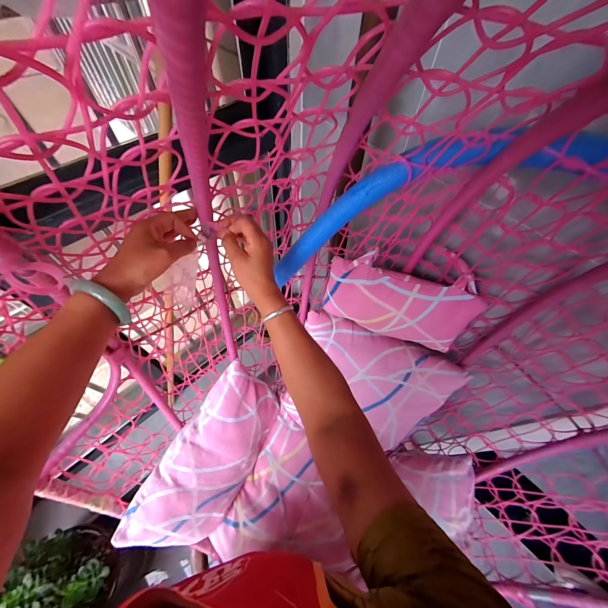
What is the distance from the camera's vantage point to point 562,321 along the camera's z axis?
465mm

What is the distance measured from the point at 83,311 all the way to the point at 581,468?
0.844m

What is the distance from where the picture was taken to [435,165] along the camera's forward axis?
0.323m

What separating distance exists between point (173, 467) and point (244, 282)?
1.711ft

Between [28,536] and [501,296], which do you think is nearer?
[501,296]

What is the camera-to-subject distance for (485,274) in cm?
51.2

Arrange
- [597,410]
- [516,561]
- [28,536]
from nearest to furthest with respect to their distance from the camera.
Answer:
[597,410], [516,561], [28,536]

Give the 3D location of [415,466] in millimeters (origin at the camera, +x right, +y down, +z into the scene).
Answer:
(284, 416, 686)

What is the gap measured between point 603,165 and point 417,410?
63.3cm

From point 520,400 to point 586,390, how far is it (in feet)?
0.463

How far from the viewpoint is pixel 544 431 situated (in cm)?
56.4

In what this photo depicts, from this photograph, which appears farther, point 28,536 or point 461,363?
point 28,536

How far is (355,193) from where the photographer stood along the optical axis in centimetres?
37.7

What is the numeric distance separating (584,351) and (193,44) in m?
0.624

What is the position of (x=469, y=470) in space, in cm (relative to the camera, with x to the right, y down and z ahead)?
(39.1, 39.3, 63.3)

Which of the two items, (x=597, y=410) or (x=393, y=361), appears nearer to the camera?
(x=597, y=410)

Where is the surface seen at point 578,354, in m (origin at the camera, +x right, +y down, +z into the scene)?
(0.458, 0.085, 0.448)

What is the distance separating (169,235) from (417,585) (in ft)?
1.421

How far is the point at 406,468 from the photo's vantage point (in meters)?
0.687

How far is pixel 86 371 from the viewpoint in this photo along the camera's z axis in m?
0.276

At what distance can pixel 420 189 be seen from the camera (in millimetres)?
380

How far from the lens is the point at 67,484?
1.666 ft

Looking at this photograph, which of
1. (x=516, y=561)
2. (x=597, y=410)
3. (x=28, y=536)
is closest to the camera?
(x=597, y=410)
